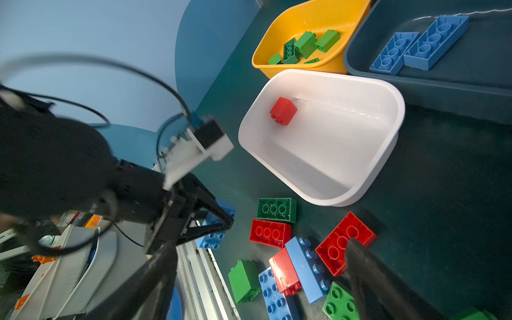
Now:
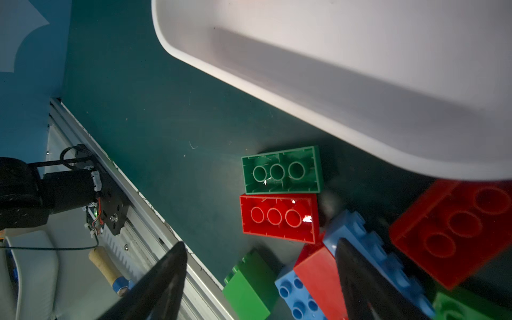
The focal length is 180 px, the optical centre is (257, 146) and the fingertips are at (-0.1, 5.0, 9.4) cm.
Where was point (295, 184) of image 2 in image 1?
[280, 216]
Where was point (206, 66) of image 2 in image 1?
[255, 155]
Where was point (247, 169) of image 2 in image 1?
[260, 205]
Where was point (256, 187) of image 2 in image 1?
[262, 215]
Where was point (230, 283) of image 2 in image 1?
[233, 269]
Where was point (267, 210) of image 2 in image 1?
[264, 229]
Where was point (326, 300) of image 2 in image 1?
[279, 278]
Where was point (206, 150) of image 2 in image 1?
[242, 194]
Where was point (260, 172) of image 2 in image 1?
[266, 207]
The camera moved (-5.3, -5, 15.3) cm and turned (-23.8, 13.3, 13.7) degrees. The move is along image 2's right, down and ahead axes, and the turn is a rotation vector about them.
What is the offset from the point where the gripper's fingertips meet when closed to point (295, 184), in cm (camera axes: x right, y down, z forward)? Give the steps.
Match in image 1: (280, 216)
Lens distortion: small
Corrected for the turn = (280, 216) rotated by (23.8, -13.3, -13.7) degrees = (244, 136)
Disparity in x = 244 − 295 = -51 px
Pixels from centre = 244 − 257 = -13 px
Depth = (focal length × move right − pixels from centre × move ahead) / disparity = (180 × (-5.3) − (-13) × 15.3) / (-51) = (-954 − (-198.9)) / (-51) = -755.1 / (-51) = 14.8 cm
Right of the camera ≈ 3.1 cm
Down from the camera ≈ 2.9 cm
Offset = (right, down, depth) − fingertips = (3.1, 2.9, 14.8) − (-0.1, 5.0, 9.4) = (3.2, -2.1, 5.4) cm
Is that point where the fingertips would close? no
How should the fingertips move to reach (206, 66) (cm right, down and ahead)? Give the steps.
Match in image 1: (255, 155)
Lens distortion: small, but non-square pixels can throw off triangulation
Depth by eye ≈ 11.8 cm
Right of the camera ≈ -3.3 cm
Down from the camera ≈ -4.9 cm
Offset = (right, down, depth) − fingertips = (-3.3, -4.9, 11.8) − (-0.1, 5.0, 9.4) = (-3.2, -9.9, 2.4) cm
Is that point where the fingertips would close? no
